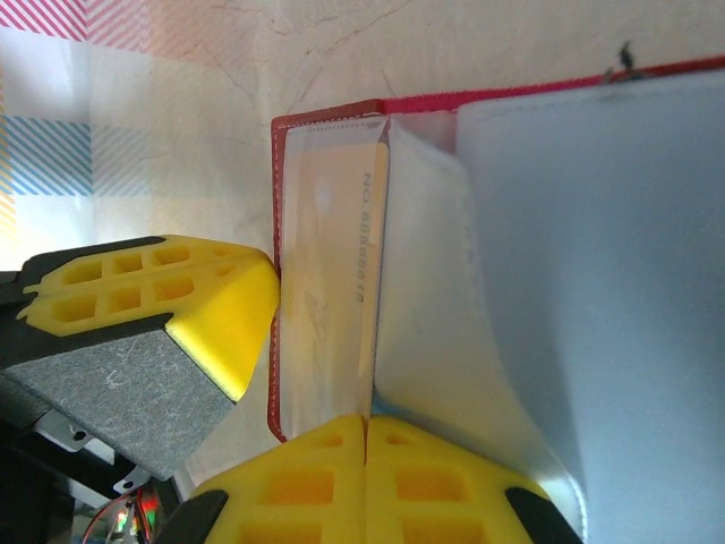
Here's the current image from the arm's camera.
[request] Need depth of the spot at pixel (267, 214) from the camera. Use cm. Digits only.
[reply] 15
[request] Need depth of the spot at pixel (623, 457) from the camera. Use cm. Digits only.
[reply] 6
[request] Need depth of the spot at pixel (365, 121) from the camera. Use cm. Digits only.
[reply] 10
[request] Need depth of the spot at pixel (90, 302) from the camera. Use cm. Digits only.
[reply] 12
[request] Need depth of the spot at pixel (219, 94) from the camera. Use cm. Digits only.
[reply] 18
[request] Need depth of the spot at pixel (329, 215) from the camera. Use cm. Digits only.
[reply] 11
